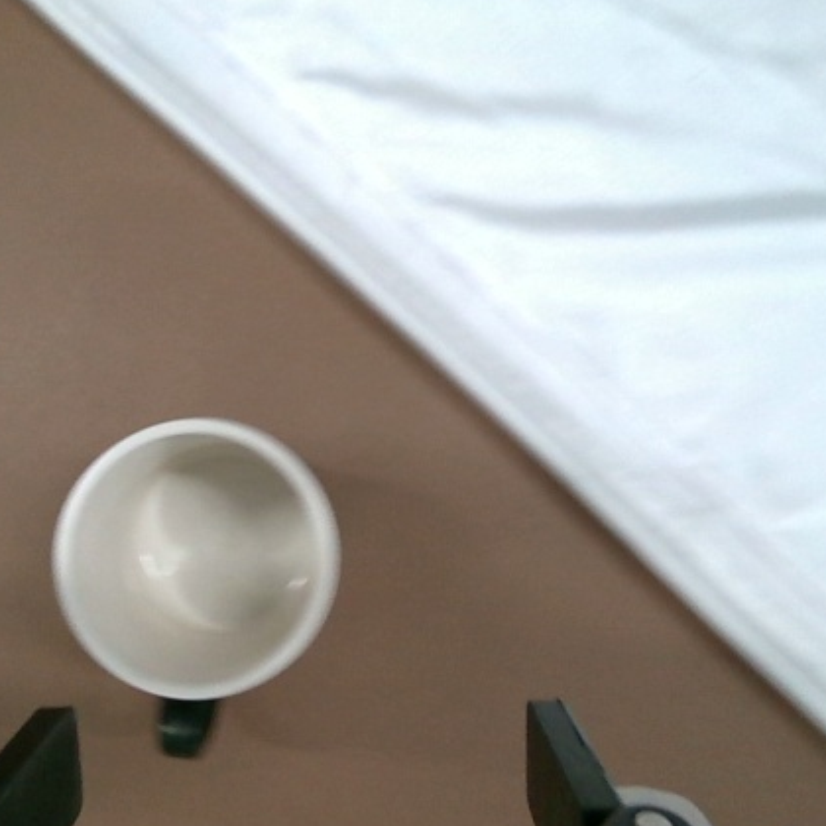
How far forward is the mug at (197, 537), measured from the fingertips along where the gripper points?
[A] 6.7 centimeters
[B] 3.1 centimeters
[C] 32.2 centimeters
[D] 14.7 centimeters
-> D
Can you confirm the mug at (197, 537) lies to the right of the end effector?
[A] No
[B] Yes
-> A
